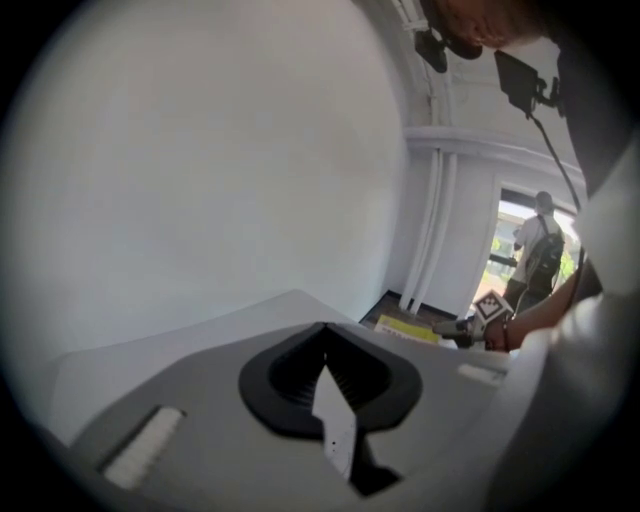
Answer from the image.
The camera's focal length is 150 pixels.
What's the camera depth reading for the point at (378, 253), in m? No need to be exact.
=> Roughly 1.18 m from the viewpoint.
Calculate the distance from the point at (344, 146) to the point at (378, 253). [m] No need to be exact.
=> I'd say 0.87 m.
How far from the camera would you say the point at (178, 259) is, in m? No need to be exact.
=> The depth is 0.25 m.
Distance of the point at (409, 157) relative to the point at (224, 250), in m? No need to be exact.
=> Close to 1.85 m.
Tell me which of the point at (374, 201) and the point at (249, 200) sits nearer to the lens.
=> The point at (249, 200), I think.
distance from camera to the point at (409, 157), in m? No need to be exact.
=> Around 1.30 m.
Depth-wise, which is further back, the point at (224, 250) or the point at (344, 146)?
=> The point at (344, 146) is deeper.
Estimate the distance that separates the point at (249, 200) and the point at (178, 259). [m] No need to be exact.
=> About 0.21 m, straight-line.
